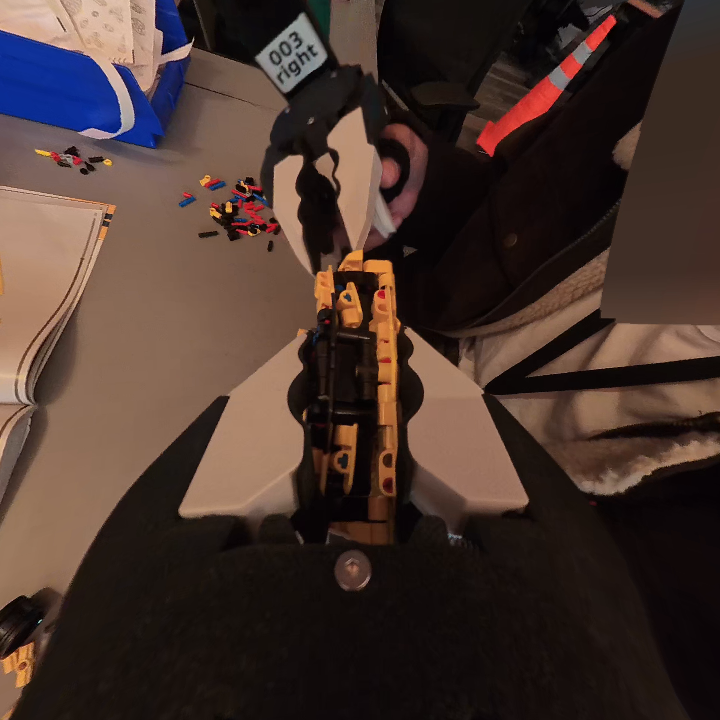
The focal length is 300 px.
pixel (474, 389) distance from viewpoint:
4 in
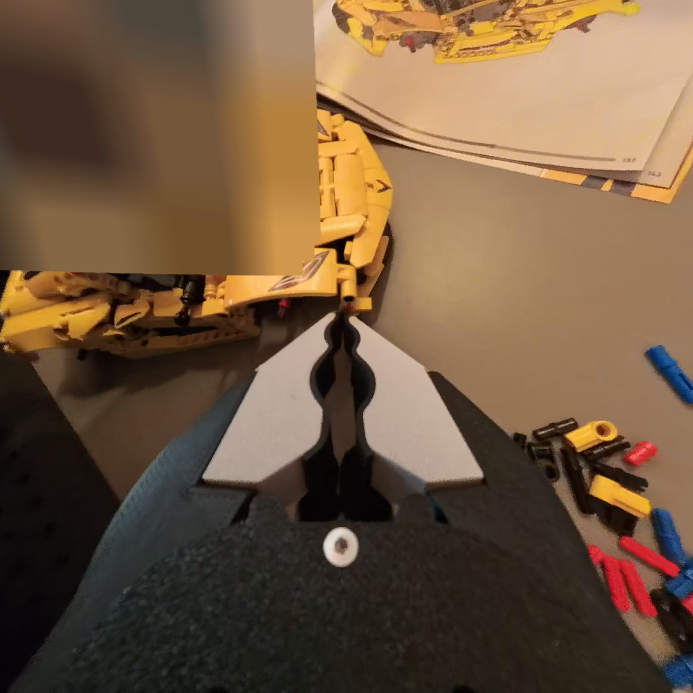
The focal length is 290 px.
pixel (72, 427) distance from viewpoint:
8 in
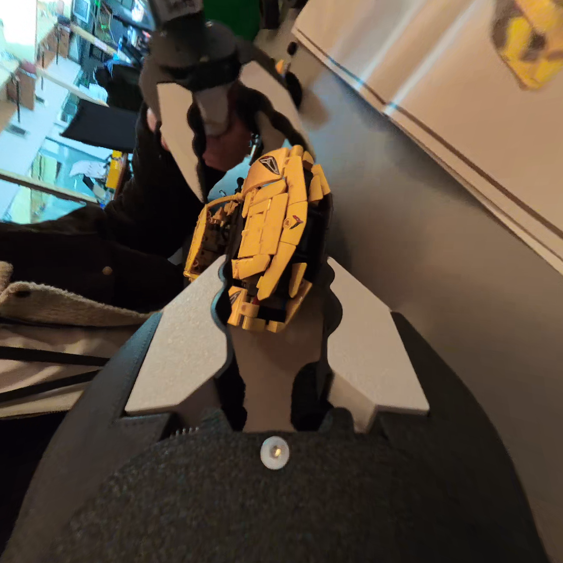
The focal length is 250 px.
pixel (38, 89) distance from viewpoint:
194 in
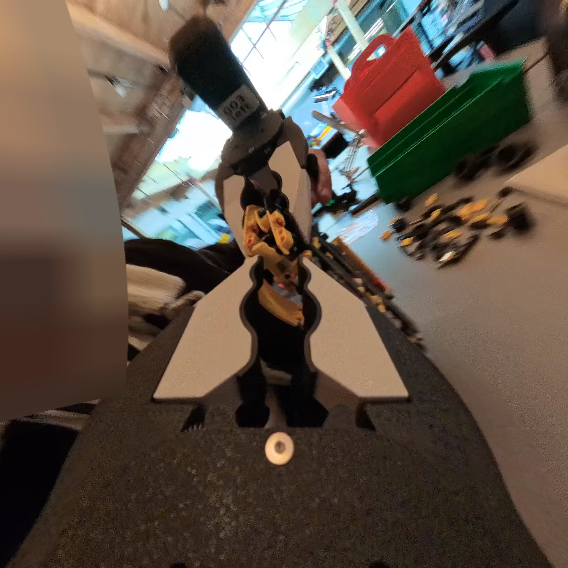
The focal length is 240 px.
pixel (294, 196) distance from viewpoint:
7 in
